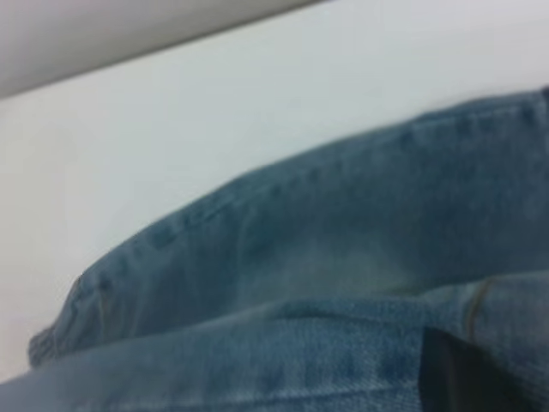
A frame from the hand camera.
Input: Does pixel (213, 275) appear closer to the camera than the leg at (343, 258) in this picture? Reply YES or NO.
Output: NO.
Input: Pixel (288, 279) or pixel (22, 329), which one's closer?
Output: Pixel (288, 279), it seems.
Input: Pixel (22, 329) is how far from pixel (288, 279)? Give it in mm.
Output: Roughly 327 millimeters in a straight line.
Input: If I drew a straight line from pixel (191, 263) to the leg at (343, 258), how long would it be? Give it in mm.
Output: It's about 128 millimeters.
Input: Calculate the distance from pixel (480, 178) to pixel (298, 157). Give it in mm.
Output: It's about 124 millimeters.
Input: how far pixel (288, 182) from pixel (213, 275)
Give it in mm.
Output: Best guess: 93 millimeters.
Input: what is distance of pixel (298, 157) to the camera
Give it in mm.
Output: Roughly 371 millimeters from the viewpoint.
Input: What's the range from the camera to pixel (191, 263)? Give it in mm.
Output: Depth: 404 millimeters.
